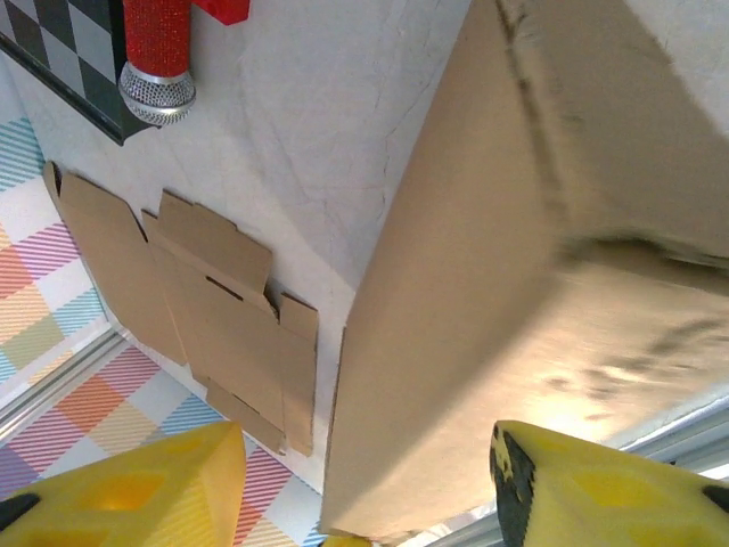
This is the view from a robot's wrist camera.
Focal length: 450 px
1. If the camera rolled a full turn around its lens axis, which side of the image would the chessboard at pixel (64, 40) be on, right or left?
left
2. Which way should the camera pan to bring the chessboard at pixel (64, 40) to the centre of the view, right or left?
left
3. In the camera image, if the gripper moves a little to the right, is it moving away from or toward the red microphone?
away from
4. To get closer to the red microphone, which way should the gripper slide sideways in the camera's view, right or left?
left
